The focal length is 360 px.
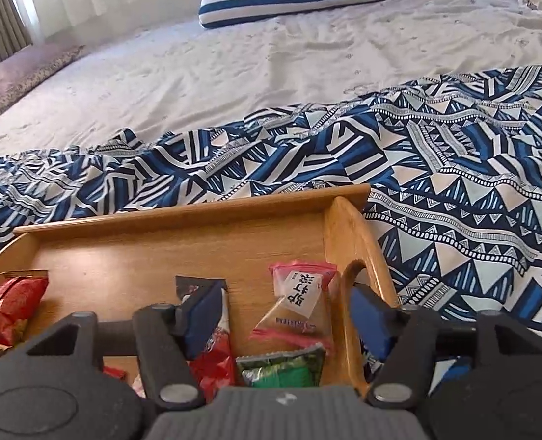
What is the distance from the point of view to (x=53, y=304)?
277 mm

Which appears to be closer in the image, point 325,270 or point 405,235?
point 325,270

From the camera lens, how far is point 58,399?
0.167ft

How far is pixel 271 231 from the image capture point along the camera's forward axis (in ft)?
0.973

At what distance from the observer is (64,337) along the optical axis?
0.252 ft

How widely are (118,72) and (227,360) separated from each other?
2.878ft

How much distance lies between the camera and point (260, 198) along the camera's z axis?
0.306 m

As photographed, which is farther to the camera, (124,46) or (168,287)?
(124,46)

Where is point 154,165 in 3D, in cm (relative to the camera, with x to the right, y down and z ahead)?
(-13.6, -6.3, 40.8)

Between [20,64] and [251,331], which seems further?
[20,64]

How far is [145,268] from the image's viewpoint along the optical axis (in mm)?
291

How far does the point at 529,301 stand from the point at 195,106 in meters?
0.511

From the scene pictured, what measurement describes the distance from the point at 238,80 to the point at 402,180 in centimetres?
38.1

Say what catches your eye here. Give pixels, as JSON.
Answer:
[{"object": "clear-wrapped packet", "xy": [302, 298]}]

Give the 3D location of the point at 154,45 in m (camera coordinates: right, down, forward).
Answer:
(-0.361, -0.529, 0.993)

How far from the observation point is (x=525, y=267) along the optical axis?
0.715 feet

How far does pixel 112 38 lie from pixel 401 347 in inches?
66.00

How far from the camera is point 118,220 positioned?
0.321 m
